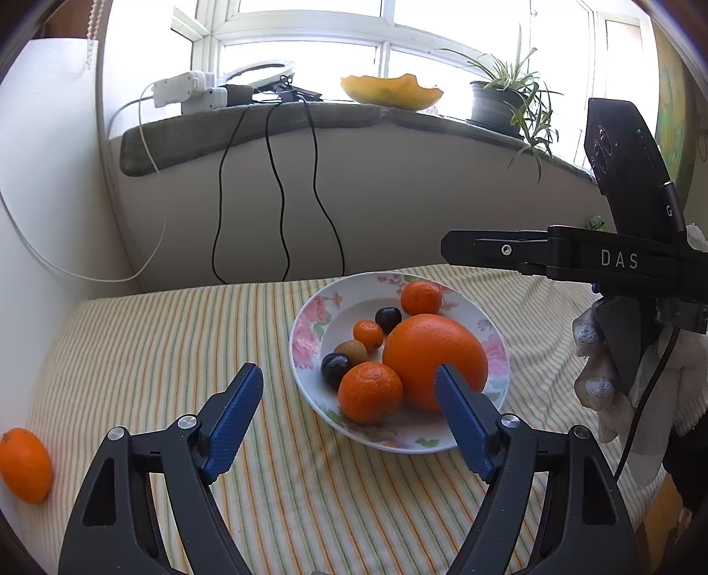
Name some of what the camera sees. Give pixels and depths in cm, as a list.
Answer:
- potted plant [500, 107]: 39.6 cm
- grey ledge [265, 128]: 31.5 cm
- floral plate [305, 327]: 21.1 cm
- small orange fruit [368, 335]: 21.8 cm

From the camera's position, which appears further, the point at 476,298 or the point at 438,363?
the point at 476,298

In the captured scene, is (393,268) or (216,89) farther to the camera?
(393,268)

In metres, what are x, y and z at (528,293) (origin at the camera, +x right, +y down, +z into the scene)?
(0.245, -0.001, 0.313)

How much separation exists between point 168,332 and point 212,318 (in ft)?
0.161

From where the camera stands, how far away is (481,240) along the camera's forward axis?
0.117 meters

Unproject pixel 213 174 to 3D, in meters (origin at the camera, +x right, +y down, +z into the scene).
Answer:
(-0.197, -0.176, 0.335)

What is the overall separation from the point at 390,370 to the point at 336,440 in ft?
0.217

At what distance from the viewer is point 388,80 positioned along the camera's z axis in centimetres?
31.2

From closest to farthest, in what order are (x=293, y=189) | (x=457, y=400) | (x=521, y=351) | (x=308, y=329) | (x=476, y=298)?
(x=457, y=400), (x=308, y=329), (x=521, y=351), (x=476, y=298), (x=293, y=189)

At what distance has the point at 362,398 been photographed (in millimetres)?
145

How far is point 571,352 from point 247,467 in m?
0.345

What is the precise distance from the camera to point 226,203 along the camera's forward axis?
14.31 inches

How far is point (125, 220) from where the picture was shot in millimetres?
341

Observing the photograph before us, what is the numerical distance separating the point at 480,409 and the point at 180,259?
18.55 inches

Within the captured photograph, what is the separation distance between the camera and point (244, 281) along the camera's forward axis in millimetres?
456

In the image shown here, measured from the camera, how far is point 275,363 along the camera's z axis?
216mm

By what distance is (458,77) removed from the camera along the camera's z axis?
895 millimetres
